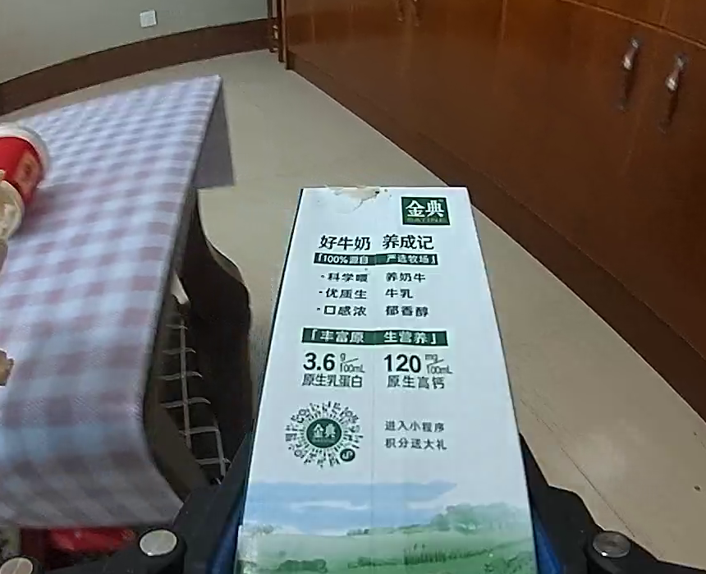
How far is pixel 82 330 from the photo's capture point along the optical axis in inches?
9.29

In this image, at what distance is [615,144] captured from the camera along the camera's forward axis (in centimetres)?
74.2

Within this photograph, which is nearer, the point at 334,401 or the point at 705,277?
the point at 334,401

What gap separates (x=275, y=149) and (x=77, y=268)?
51.27 inches

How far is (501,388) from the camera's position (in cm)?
10.0

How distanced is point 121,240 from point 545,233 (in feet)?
2.905

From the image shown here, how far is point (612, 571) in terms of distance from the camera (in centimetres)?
6.3

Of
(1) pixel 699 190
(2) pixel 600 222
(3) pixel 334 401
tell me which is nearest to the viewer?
(3) pixel 334 401

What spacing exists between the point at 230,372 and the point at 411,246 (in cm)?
60.4

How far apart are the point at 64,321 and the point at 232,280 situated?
1.590 ft

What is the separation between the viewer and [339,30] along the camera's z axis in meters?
1.627

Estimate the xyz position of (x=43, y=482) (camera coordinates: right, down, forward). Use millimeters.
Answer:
(-156, 94, 203)

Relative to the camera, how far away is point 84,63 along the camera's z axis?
7.435ft

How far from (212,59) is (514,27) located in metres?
2.124

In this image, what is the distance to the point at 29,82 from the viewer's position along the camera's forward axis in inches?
85.82

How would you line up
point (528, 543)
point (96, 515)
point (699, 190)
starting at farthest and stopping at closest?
point (699, 190) > point (96, 515) > point (528, 543)

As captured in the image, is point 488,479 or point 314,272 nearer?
point 488,479

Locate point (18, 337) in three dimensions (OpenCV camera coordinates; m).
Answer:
(-0.185, 0.025, 0.232)

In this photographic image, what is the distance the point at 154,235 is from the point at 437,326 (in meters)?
0.243

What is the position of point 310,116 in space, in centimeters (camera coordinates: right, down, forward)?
(-15.6, -61.5, 174.3)

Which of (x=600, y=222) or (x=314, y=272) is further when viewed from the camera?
(x=600, y=222)

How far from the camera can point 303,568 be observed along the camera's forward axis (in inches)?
2.93

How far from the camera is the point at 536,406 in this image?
0.749 m
